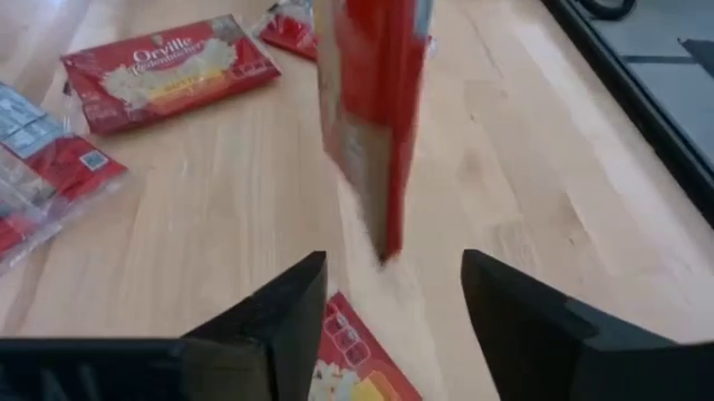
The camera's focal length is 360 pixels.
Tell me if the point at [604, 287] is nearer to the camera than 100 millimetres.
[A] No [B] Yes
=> A
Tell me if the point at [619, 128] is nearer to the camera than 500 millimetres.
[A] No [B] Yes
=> B
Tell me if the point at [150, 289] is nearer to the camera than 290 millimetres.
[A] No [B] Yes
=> B
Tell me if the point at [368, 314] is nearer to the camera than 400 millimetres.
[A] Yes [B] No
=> A
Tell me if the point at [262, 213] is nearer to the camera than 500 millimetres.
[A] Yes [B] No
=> A
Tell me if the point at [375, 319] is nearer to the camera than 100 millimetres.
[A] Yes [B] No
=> B
